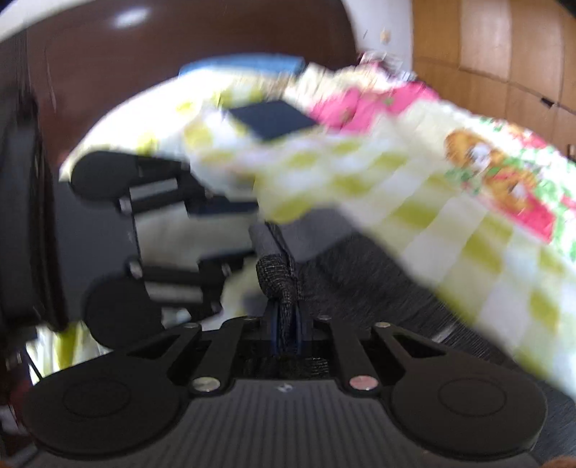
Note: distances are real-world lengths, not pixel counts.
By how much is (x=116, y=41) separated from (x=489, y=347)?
1024 millimetres

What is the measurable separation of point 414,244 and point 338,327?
22.6cm

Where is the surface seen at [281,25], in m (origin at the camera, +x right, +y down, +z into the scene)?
(-0.014, -0.876, 0.831)

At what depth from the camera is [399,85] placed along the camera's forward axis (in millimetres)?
963

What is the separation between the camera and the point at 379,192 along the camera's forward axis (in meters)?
0.36

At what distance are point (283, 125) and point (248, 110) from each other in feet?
0.31

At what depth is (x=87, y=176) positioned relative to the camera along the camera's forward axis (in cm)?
11.1

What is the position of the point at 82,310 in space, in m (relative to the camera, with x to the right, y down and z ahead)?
(-0.096, 0.033, 0.097)

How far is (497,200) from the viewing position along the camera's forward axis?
1.212 ft

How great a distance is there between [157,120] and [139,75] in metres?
0.28

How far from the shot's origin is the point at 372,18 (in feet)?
4.03

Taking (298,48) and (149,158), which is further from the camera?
(298,48)

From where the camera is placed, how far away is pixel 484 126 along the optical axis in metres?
0.63

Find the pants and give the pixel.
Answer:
[360,266]

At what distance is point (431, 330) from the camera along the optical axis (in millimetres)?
188

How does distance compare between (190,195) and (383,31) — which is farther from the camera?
(383,31)

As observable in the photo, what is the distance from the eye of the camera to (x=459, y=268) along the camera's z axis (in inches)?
9.26

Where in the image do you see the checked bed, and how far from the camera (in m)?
(413,187), 0.359 m

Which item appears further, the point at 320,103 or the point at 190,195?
the point at 320,103
